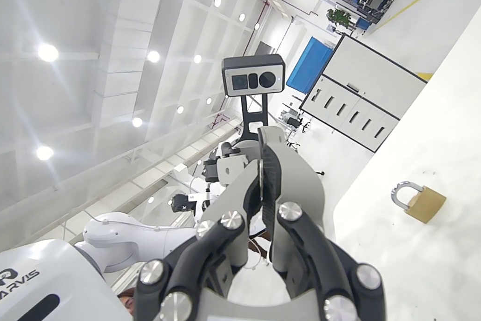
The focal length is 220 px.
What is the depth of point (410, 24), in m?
3.053
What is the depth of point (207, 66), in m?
5.072
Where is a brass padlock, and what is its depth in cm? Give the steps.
Position in the image: (424, 206)
Endpoints: (408, 214), (423, 186)
Apparent size = sqrt((423 - 408)^2 + (214 - 186)^2) = 32 px
True size ≈ 4.2 cm
Depth = focal length * true size / apparent size = 220 * 4.2 / 32 = 28.9 cm
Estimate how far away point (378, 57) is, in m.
1.725
